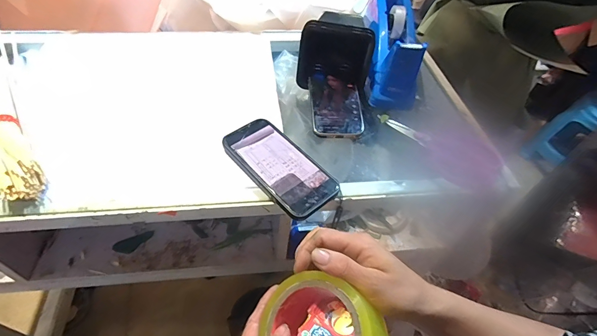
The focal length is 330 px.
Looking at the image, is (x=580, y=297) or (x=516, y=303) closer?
(x=580, y=297)

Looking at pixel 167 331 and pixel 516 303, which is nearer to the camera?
pixel 516 303

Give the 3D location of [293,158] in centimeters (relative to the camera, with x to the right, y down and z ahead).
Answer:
(-0.8, -1.2, 42.5)

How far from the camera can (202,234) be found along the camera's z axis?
1.759 ft

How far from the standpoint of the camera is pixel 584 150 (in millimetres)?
738

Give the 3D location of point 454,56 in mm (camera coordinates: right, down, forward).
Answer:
(328, -234, 713)

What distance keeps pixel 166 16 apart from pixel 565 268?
134.2 centimetres

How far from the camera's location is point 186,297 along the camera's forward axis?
1025 mm

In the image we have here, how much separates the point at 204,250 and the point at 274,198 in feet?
0.664

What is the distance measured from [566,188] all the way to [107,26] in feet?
3.825

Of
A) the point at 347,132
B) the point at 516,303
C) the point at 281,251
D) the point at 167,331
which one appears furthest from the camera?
the point at 167,331

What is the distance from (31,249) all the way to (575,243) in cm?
97.2

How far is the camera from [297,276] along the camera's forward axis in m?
0.306

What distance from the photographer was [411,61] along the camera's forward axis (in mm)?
474

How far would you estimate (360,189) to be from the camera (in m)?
0.423

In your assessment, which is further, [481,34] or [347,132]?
[481,34]

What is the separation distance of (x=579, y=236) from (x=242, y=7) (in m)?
0.872

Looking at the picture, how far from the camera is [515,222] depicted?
87.0 centimetres

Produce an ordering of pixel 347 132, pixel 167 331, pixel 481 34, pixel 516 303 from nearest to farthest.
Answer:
pixel 347 132, pixel 481 34, pixel 516 303, pixel 167 331

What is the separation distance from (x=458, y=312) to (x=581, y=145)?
2.158ft

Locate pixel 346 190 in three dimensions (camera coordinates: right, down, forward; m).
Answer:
(0.059, 0.028, 0.416)

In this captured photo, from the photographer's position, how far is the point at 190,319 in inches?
40.83

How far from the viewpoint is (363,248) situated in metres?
0.297
